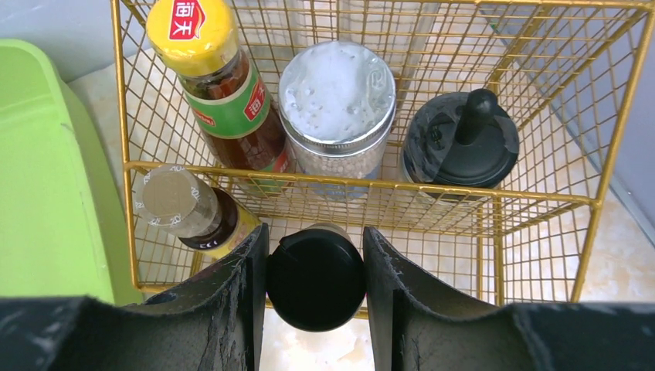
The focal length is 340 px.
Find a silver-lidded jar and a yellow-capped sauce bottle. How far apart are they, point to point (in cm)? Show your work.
Silver-lidded jar: pixel (337, 85), depth ≈ 15.8 cm
Yellow-capped sauce bottle: pixel (191, 31), depth ≈ 12.2 cm
Offset across the image ≈ 5.5 cm
Depth offset = 15.8 − 12.2 = 3.6 cm
Distance = √(offset across the image² + depth offset²) = √(5.5² + 3.6²) = 6.6 cm
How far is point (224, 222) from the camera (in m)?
0.18
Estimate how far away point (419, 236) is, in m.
0.32
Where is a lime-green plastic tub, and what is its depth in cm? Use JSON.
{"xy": [64, 258], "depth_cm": 33.3}
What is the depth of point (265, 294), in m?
0.13
